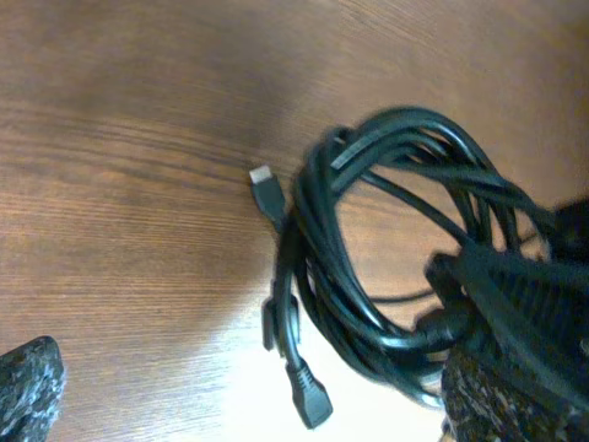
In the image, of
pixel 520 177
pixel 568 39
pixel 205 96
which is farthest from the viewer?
pixel 568 39

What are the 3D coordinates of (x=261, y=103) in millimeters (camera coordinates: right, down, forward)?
(-25, -88, 300)

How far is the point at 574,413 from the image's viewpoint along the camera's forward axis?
0.069 m

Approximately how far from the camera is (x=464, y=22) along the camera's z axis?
471 millimetres

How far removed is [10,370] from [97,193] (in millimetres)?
176

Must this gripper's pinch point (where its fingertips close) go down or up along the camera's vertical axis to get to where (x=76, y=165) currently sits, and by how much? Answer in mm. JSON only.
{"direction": "up", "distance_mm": 66}

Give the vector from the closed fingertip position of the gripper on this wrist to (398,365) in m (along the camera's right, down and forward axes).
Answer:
(0.049, 0.022, 0.064)

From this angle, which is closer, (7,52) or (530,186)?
(7,52)

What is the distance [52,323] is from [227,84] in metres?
0.192

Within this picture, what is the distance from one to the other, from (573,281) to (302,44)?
249mm

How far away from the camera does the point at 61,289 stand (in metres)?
0.216

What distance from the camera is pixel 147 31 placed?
0.807ft

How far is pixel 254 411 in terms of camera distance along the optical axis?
0.971ft

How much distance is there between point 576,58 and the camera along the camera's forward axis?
670mm

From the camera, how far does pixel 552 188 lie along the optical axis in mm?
618

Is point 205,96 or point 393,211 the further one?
point 393,211

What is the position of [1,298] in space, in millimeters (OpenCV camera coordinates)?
(-156, 42, 198)

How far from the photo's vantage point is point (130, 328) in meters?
0.240

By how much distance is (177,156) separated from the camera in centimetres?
25.9

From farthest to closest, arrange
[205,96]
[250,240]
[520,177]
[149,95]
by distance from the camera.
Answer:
[520,177]
[250,240]
[205,96]
[149,95]

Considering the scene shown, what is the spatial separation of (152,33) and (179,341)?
0.662 ft

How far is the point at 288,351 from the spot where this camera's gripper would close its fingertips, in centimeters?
7.2

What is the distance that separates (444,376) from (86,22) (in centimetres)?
25.4

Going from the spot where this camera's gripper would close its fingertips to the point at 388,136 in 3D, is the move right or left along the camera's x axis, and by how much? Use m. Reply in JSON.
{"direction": "right", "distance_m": 0.048}

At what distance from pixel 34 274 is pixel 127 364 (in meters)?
0.078

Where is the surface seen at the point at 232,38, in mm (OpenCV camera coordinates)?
(-45, -131, 284)

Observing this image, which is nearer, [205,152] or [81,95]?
[81,95]
